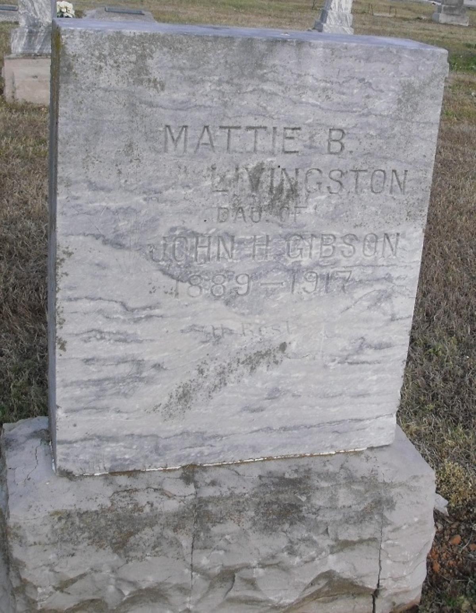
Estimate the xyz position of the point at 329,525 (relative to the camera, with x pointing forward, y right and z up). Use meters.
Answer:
(2.30, 0.28, -0.67)

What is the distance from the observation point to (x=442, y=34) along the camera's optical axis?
1928 cm

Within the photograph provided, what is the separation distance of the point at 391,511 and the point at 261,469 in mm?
432

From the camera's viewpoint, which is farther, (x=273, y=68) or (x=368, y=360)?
(x=368, y=360)

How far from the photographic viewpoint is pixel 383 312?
2.26 m

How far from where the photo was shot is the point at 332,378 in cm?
229

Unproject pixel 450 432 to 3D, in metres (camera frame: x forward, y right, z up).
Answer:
(3.21, 0.91, -0.54)

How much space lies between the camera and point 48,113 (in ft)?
26.4

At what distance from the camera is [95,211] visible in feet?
6.19

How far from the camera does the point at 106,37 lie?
1.75 meters

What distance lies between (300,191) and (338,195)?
0.12 m

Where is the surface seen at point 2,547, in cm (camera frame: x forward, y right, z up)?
(220, -69, -70)

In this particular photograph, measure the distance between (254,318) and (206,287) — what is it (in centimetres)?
18

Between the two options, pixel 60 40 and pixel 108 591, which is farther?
pixel 108 591

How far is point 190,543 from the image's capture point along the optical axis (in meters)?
2.20

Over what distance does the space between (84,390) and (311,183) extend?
2.76 feet

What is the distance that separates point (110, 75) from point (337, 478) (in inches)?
53.5

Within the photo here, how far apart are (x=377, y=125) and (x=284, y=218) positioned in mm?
351

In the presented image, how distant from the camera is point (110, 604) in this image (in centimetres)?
218

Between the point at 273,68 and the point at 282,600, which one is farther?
the point at 282,600

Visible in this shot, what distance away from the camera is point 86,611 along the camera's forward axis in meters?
2.18
